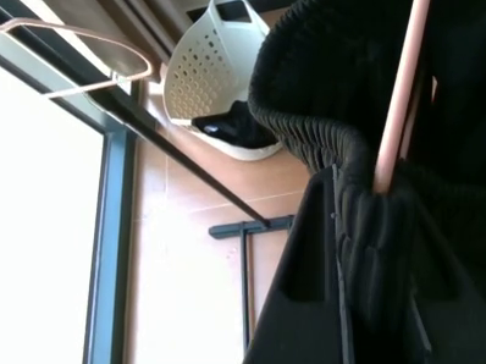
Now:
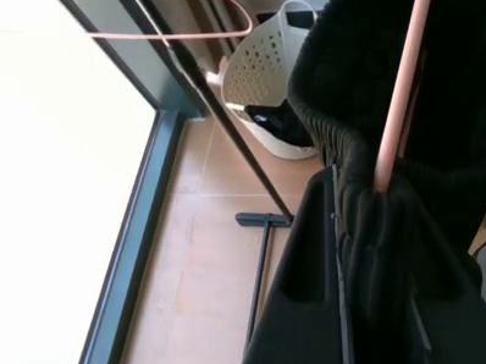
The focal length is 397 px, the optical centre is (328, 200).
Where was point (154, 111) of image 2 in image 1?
[101, 135]
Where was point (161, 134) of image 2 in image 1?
[114, 155]
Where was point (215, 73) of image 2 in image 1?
[157, 83]
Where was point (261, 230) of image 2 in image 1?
[238, 239]
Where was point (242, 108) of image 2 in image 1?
[189, 122]
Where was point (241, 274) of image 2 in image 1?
[226, 288]
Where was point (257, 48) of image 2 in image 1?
[194, 50]
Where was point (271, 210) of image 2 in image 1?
[243, 218]
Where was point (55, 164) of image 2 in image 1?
[1, 217]
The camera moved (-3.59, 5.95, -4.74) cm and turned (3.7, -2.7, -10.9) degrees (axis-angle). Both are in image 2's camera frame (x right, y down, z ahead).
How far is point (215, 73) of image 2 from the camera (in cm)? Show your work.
Same point in image 1: (157, 83)
Lens distortion: small
Corrected for the turn = (157, 83) rotated by (-3.7, 2.7, 10.9) degrees = (203, 85)
Disparity in x = 203 - 215 = -12 px
Pixels from centre = 203 - 328 = -125 px
Depth = (focal length * move right - pixels from centre * move ahead) / disparity = (397 * (-3.59) - (-125) * (-4.74)) / (-12) = (-1425.23 - 592.5) / (-12) = -2017.73 / (-12) = 168.1 cm
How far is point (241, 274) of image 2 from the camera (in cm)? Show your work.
Same point in image 1: (226, 288)
Lens distortion: small
Corrected for the turn = (226, 288) rotated by (-3.7, 2.7, 10.9) degrees = (227, 295)
Disparity in y = 295 - 274 = 21 px
Pixels from centre = 295 - 200 = 95 px
Depth = (focal length * move down - pixels from centre * move ahead) / disparity = (397 * 5.95 - 95 * (-4.74)) / 21 = (2362.15 - (-450.3)) / 21 = 2812.45 / 21 = 133.9 cm
